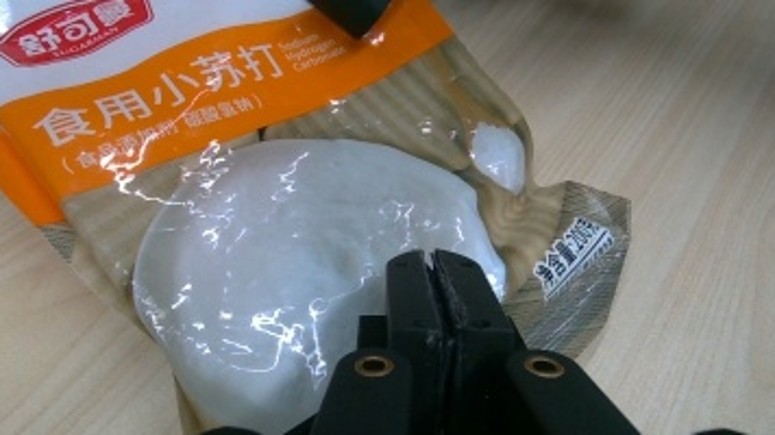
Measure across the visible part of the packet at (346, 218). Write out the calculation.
Real size ≈ 16.5 cm
Endpoints: (29, 218), (625, 218)
Size in pixels = 625 − 29 = 596 px
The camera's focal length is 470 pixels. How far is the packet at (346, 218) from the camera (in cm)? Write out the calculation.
Depth = focal length × real size / size in pixels = 470 × 16.5 / 596 = 13.0 cm
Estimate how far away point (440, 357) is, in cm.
7.6
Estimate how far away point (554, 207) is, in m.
0.146
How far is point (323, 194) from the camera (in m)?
0.132
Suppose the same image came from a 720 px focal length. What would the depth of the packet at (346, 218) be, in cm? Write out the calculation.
Depth = focal length × real size / size in pixels = 720 × 16.5 / 596 = 19.9 cm
